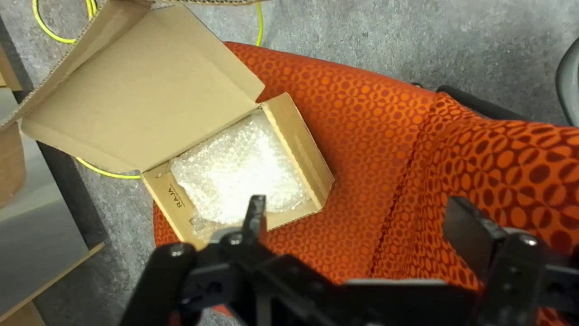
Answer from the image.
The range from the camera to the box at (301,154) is 42.6 centimetres.
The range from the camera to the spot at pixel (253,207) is 14.1 centimetres.
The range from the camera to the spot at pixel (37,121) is 37.3 centimetres.
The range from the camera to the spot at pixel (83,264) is 132.2 centimetres.
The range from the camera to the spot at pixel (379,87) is 47.9 centimetres.
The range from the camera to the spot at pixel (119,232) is 124.9 centimetres.
